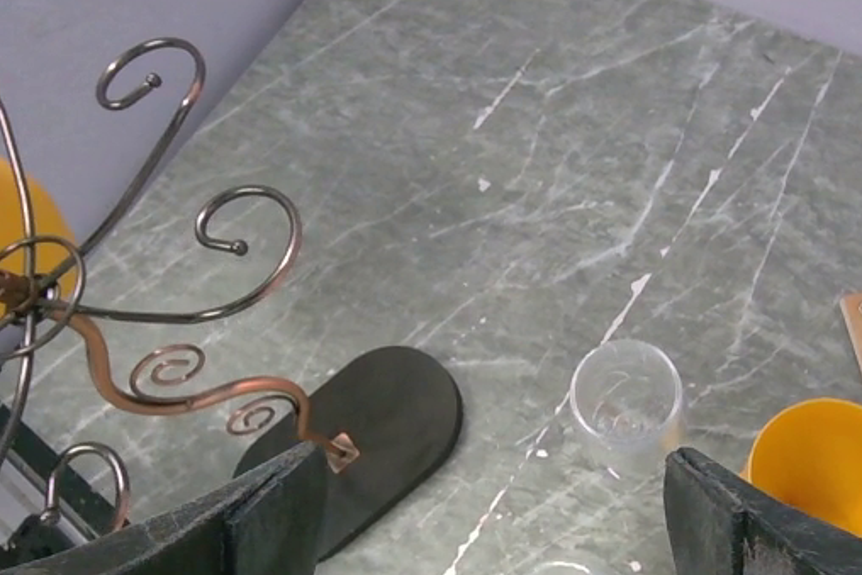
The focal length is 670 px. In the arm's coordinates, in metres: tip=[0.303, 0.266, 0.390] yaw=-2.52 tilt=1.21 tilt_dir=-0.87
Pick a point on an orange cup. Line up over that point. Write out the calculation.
Orange cup: at (832, 458)
Going straight down, the gripper lands at: (619, 555)
Offset right in the image ≈ 0.129 m
Offset up in the image ≈ 0.045 m
Image right, in the arm's axes = (cos(yaw), sin(yaw)) = (cos(-2.52), sin(-2.52)) = (-0.813, -0.582)
Image up, in the arm's axes = (-sin(yaw), cos(yaw)) = (0.582, -0.813)
Move = offset right × image right + offset up × image up = 0.129 × (-0.813, -0.582) + 0.045 × (0.582, -0.813) = (-0.079, -0.112) m
New position = tip + move = (0.303, 0.266) + (-0.079, -0.112) = (0.224, 0.154) m
Length of the move = √((-0.079)² + (-0.112)²) = 0.137 m
Lined up already (within 0.02 m)? 0.137 ≥ 0.02, so no
